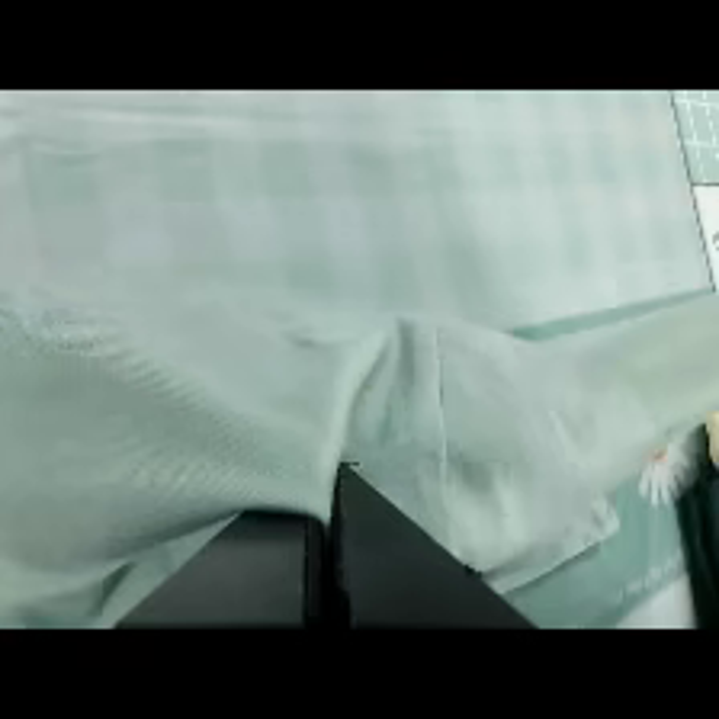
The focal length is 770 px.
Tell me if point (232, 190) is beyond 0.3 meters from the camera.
yep
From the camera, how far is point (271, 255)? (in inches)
19.0 inches.
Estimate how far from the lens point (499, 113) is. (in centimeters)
Estimated at 65.5 centimeters.
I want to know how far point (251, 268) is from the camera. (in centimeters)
47.1 centimeters.
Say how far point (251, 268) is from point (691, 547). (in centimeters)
Around 51.7 centimeters.
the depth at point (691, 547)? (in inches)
About 28.6 inches from the camera.
